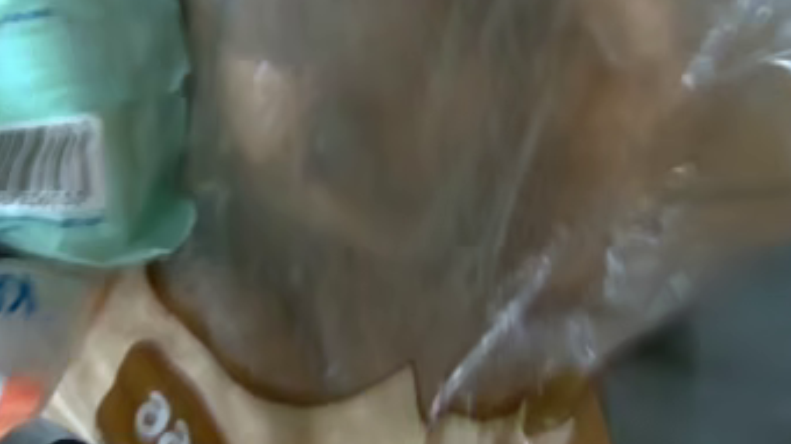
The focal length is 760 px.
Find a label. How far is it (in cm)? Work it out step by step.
Position in the image: (26, 170)
Edge pixels: (24, 124), (24, 215)
Apparent span = 215 - 124 = 91 px
Actual span ≈ 1.5 cm
Distance from the camera = focal length · actual span / apparent span = 760 · 1.5 / 91 = 12.5 cm
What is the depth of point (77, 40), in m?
0.120
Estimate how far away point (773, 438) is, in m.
0.139
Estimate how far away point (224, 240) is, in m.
0.132
